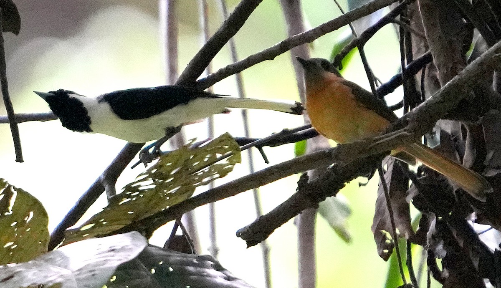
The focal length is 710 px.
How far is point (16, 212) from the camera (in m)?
0.276
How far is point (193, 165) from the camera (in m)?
0.290
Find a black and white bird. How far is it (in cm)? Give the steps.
Pixel: (147, 109)
Opposite edges: (54, 113), (301, 103)
Size in the image = √((301 - 54)² + (113 - 103)²) = 247 px
Actual size ≈ 14.6 cm
Distance = focal length × actual size / size in the image = 710 × 14.6 / 247 = 42.0 cm
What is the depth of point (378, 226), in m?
0.359
